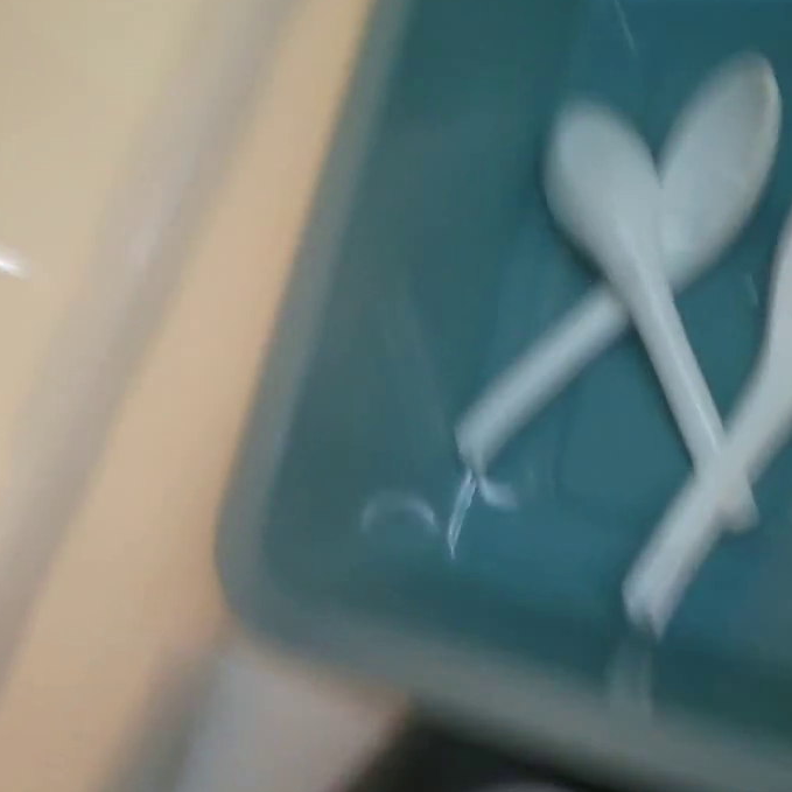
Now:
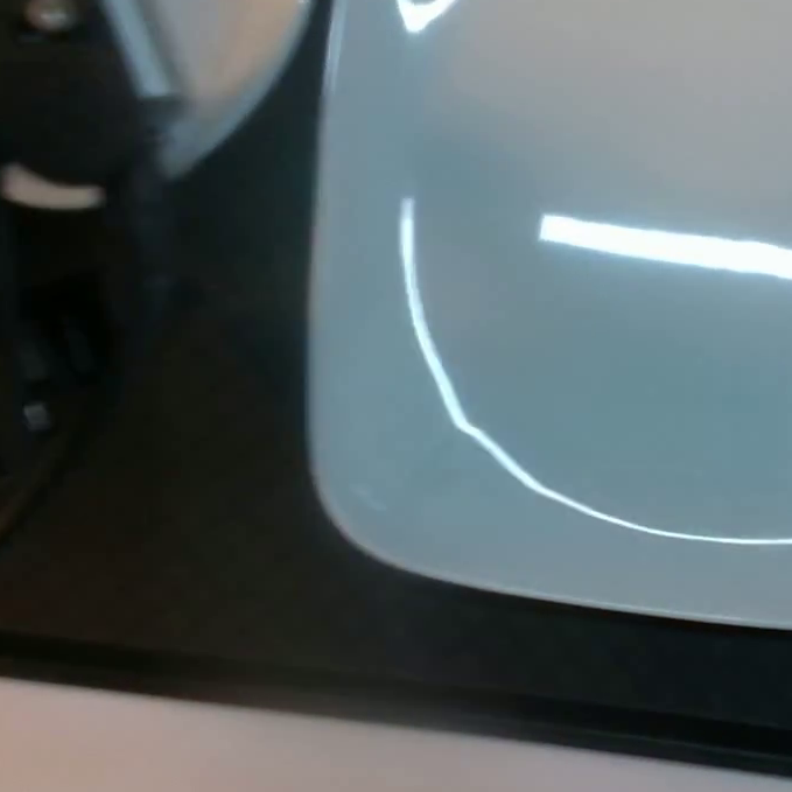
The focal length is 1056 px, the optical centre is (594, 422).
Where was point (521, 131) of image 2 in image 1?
out of view
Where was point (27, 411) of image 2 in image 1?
moved
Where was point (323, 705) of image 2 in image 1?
out of view
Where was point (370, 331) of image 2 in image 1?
out of view
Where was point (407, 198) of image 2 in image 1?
out of view
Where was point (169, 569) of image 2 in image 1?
out of view
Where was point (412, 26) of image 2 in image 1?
out of view
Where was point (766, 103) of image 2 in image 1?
out of view
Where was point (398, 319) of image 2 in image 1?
out of view
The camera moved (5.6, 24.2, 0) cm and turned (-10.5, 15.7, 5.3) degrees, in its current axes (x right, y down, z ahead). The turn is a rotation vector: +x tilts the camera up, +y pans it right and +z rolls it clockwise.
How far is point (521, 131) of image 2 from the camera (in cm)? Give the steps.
Match in image 1: out of view, so can't triangulate
Estimated depth ≈ 32.2 cm
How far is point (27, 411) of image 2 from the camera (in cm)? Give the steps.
Match in image 1: it moved, so can't triangulate
Estimated depth ≈ 22.4 cm
